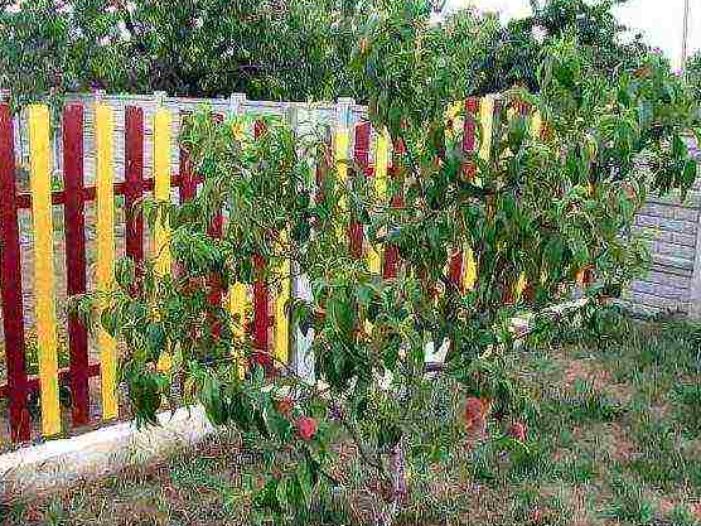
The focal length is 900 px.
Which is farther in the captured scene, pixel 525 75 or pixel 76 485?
pixel 525 75

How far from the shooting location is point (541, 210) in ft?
8.19

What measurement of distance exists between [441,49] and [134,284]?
1.37 m

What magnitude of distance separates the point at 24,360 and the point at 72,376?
0.83 ft

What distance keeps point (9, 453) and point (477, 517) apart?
1945 millimetres

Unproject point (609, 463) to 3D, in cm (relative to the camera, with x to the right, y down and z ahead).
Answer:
(121, 94, 419)

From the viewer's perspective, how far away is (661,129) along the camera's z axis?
2670mm

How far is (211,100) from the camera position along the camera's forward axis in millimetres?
13900

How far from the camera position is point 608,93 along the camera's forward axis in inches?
104

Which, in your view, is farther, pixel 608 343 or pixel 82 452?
pixel 608 343

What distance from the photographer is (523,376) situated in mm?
5291

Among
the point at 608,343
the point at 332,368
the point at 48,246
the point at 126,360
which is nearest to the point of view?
the point at 332,368

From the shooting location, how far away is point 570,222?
8.05ft

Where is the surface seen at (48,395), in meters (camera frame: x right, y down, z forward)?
(-1.29, 0.57, 3.84)

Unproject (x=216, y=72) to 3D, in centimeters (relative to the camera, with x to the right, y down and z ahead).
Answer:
(-239, -338, 1599)

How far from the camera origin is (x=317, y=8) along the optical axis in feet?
52.7

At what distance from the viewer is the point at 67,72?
15.3 metres

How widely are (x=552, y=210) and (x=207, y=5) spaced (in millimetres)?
13678

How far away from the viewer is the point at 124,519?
356 centimetres

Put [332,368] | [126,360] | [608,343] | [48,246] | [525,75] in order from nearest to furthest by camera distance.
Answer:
[332,368] → [126,360] → [48,246] → [608,343] → [525,75]

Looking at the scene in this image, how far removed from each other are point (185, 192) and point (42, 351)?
93 cm

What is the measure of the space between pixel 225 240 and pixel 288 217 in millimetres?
212

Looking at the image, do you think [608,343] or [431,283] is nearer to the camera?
[431,283]
